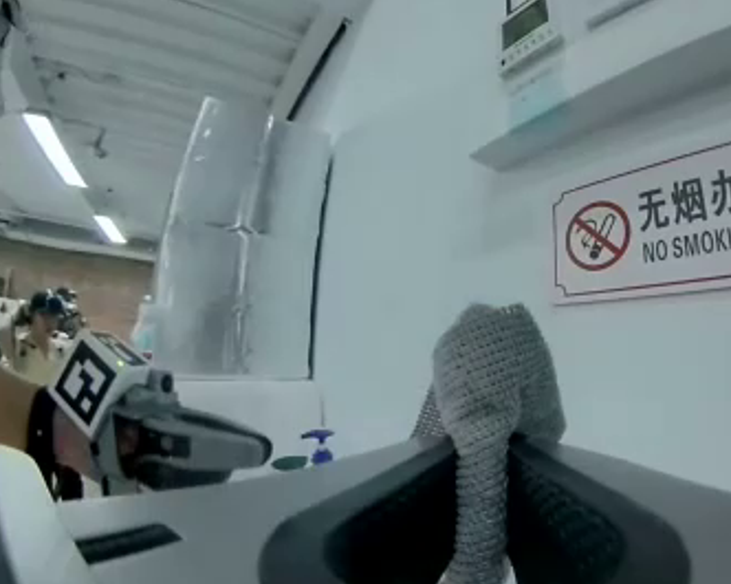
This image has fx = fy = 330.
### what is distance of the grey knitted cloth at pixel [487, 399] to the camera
94 mm

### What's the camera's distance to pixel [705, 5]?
103 mm

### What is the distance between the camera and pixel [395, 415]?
519 mm

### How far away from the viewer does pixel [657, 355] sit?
183 mm

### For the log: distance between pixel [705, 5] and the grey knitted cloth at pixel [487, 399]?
317 mm

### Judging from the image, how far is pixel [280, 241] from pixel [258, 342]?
251 mm

